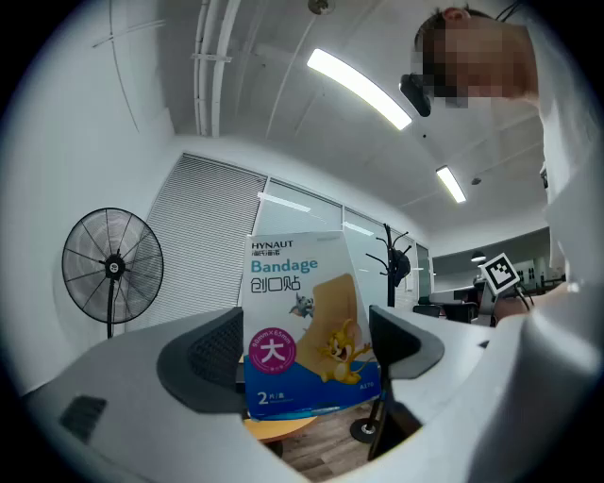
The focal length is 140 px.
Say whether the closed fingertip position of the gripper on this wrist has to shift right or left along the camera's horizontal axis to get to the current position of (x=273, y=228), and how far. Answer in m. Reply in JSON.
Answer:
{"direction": "left", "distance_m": 0.303}

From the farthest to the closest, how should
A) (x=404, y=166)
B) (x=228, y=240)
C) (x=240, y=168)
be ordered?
1. (x=404, y=166)
2. (x=240, y=168)
3. (x=228, y=240)

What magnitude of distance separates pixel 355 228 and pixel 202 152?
204.4 centimetres

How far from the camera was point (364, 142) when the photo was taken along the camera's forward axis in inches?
68.15

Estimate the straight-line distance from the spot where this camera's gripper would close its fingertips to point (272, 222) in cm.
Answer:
132.6

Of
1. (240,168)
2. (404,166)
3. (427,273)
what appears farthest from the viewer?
(427,273)

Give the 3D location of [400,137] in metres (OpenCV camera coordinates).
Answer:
(1.380, -1.478, 1.514)

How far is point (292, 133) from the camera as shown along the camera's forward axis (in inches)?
69.80

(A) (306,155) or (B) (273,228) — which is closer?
(B) (273,228)

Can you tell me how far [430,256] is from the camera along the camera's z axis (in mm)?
2658

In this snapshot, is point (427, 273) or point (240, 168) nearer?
point (240, 168)

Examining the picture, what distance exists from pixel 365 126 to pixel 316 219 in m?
1.482

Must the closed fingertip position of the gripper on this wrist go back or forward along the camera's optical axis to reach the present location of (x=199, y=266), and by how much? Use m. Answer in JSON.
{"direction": "forward", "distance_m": 0.913}

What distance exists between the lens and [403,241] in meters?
2.248

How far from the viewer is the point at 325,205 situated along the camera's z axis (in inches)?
66.56

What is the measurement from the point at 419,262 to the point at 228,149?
143.58 inches

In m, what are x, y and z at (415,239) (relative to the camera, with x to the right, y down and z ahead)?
(2.271, -0.038, 2.439)

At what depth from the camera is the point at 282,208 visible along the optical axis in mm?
1454

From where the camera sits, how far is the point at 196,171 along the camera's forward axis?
1160 mm

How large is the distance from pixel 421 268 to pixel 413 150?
219.1cm

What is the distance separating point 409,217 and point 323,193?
2.122 metres

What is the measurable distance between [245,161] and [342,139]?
1414 millimetres

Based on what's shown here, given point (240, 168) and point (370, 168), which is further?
point (370, 168)

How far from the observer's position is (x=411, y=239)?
237.2 cm

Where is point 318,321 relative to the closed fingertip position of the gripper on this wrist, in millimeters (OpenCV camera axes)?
(1, -5, -32)

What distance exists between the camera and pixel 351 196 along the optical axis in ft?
6.305

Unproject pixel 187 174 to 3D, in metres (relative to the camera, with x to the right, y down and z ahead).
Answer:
(-1.158, -0.661, 1.110)
